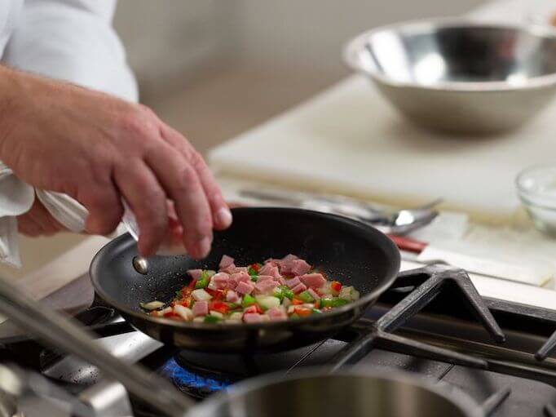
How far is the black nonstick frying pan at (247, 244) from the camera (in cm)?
122.4
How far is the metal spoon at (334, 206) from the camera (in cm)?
146.2
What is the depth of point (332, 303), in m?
1.20
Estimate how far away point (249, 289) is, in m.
1.20
